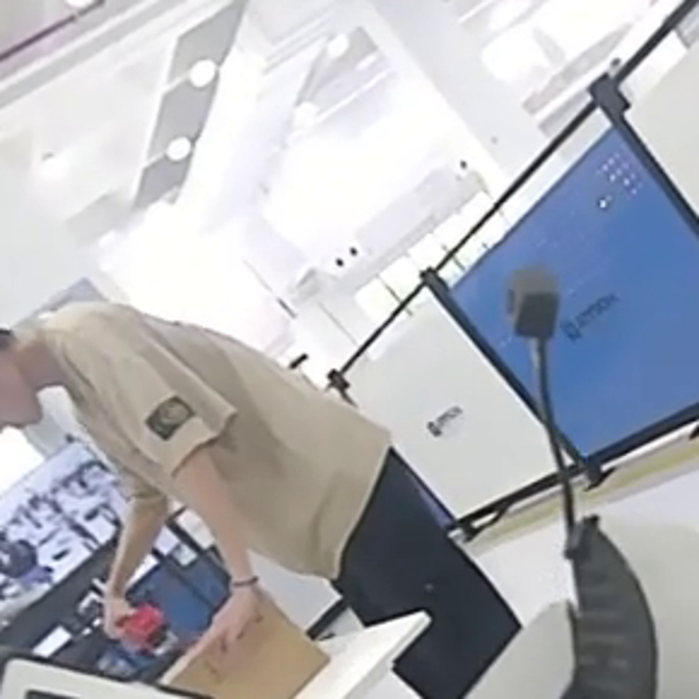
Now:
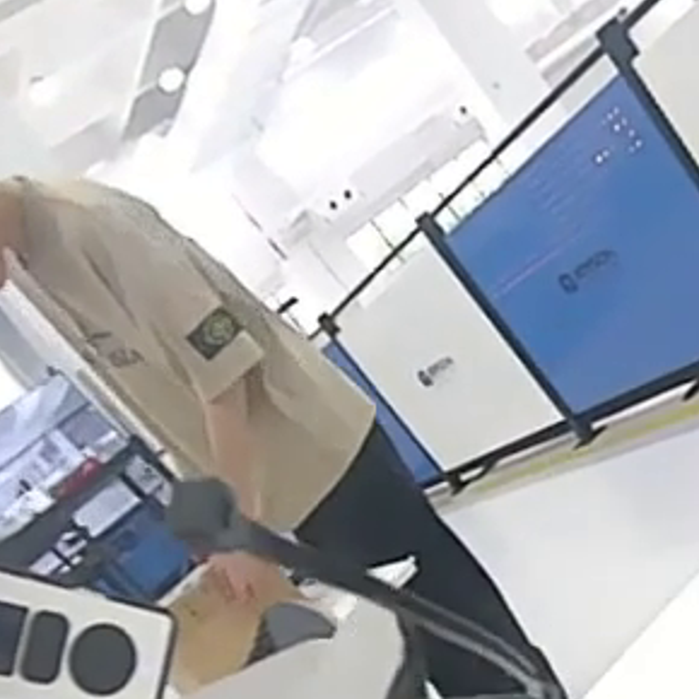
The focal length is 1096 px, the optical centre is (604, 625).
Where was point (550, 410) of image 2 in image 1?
[559, 455]
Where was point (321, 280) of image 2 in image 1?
[330, 337]
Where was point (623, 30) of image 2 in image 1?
[614, 83]
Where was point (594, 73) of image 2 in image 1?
[588, 125]
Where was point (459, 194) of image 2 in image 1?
[462, 246]
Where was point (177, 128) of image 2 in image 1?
[185, 195]
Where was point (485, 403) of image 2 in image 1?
[494, 450]
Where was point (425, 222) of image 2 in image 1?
[429, 276]
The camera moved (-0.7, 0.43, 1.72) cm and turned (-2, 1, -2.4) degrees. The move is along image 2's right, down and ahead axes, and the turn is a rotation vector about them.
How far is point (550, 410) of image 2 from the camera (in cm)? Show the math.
Match in image 1: (559, 455)
Lens distortion: small
Without the rotation = (559, 455) rotated by (2, -1, 2.4) degrees = (548, 413)
Disparity in y = 413 - 410 = 3 px, too small to triangulate
Estimated depth ≈ 408.9 cm
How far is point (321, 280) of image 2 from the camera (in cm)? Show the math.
Match in image 1: (330, 337)
Lens distortion: small
Without the rotation = (330, 337) rotated by (2, -1, 2.4) degrees = (320, 282)
Disparity in y = 282 - 280 = 2 px, too small to triangulate
Estimated depth ≈ 591.9 cm
